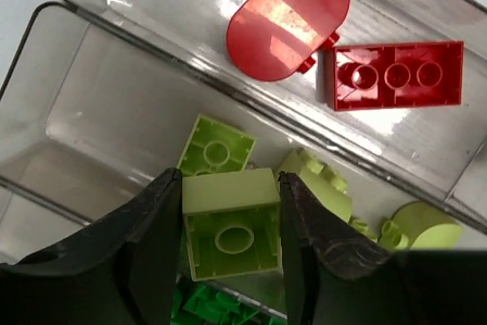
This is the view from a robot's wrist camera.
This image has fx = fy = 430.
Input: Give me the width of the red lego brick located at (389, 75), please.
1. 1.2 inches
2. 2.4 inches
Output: 1
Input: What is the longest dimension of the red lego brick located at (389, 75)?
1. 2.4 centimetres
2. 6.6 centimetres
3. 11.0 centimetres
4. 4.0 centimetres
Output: 2
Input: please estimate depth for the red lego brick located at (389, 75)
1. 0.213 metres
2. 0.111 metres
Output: 1
